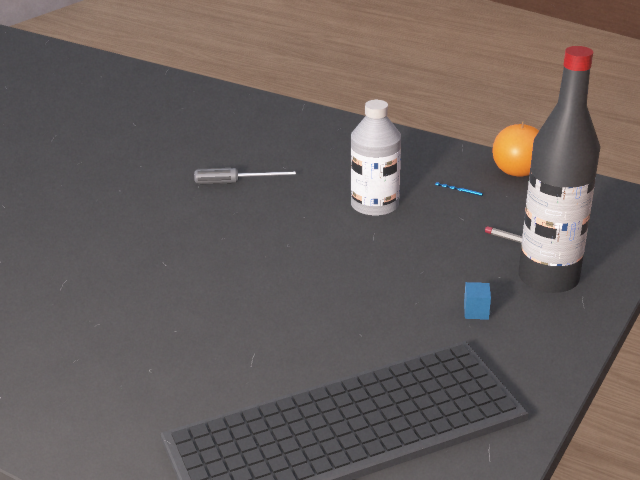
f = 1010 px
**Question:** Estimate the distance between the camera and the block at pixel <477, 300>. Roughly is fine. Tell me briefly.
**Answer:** 4 feet from the camera.

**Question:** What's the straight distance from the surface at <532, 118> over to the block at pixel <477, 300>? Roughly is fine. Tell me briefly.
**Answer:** I get 7 feet.

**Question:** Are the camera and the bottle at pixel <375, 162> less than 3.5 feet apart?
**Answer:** no

